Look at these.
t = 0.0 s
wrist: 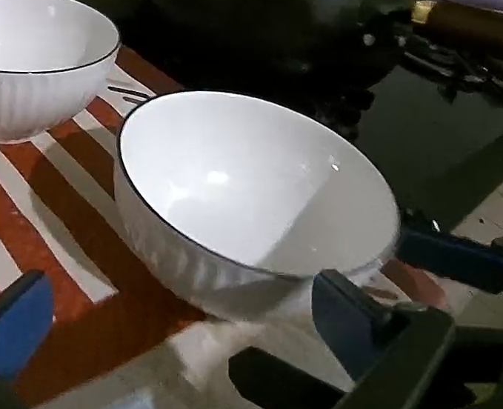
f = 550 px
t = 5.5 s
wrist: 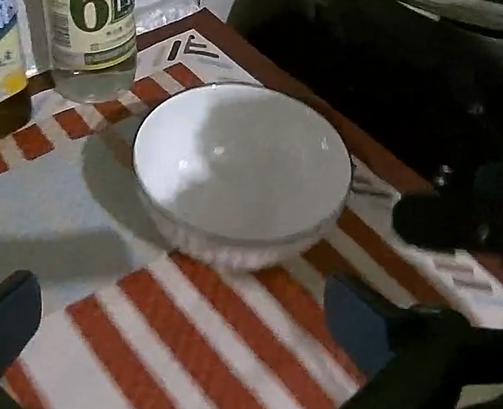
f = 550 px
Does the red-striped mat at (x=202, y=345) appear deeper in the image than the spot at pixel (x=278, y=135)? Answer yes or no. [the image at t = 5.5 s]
No.
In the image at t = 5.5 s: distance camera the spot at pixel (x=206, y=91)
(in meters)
I'd say 0.326 m.
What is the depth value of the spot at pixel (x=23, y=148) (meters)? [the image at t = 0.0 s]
Roughly 0.276 m from the viewpoint.
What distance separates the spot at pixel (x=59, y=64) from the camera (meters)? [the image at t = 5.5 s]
The depth is 0.365 m.
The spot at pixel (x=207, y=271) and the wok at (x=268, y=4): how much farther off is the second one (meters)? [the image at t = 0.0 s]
Close to 0.188 m.
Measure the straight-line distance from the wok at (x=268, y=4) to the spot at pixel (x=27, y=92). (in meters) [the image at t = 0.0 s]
Looks like 0.199 m.
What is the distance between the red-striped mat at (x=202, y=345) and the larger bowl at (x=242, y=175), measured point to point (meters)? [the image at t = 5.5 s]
I get 0.119 m.
